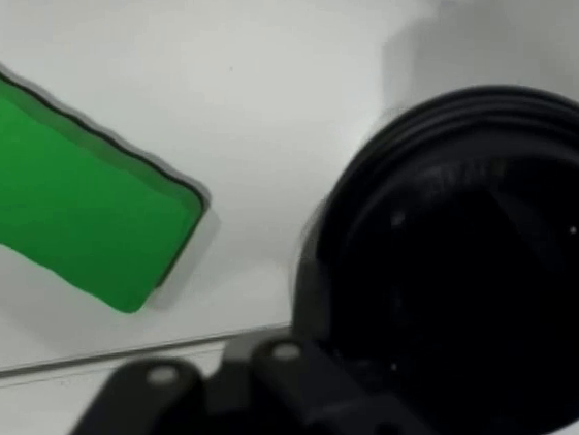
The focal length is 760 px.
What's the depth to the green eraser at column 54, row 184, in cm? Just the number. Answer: 29.1
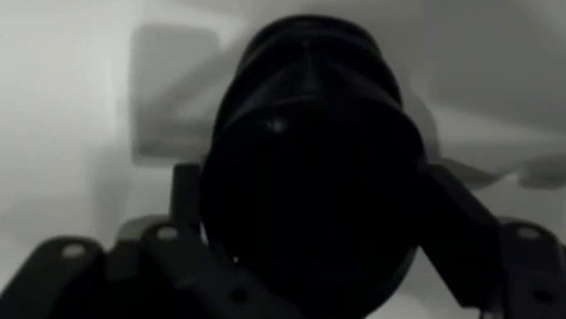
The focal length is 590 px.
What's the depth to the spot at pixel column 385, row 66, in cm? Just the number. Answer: 15.6
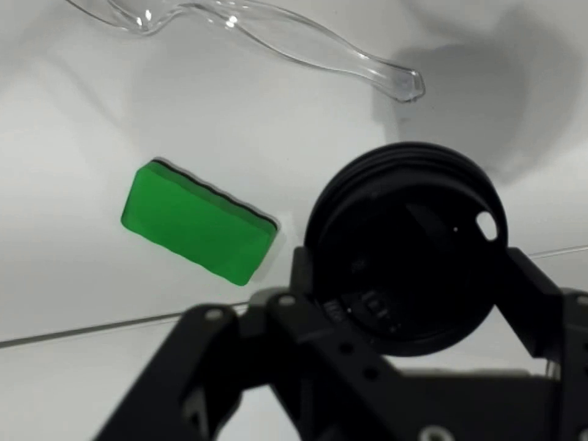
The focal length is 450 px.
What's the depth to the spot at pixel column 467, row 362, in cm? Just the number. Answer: 36.1
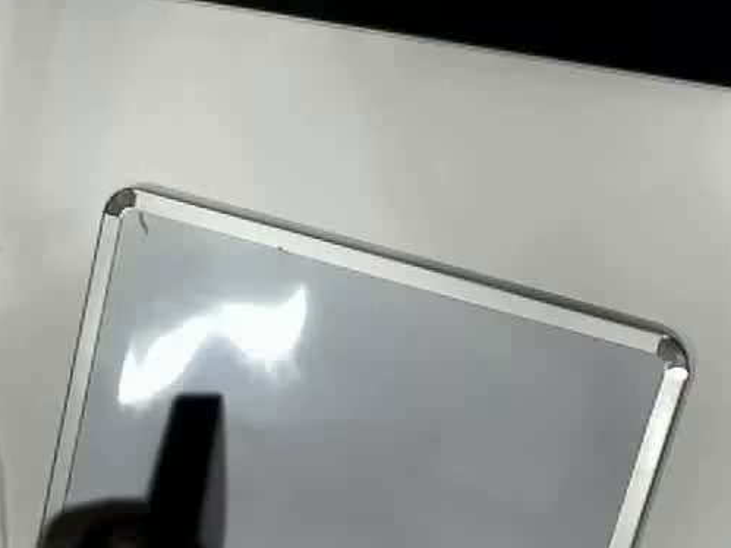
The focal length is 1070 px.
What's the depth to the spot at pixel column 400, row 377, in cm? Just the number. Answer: 64.0
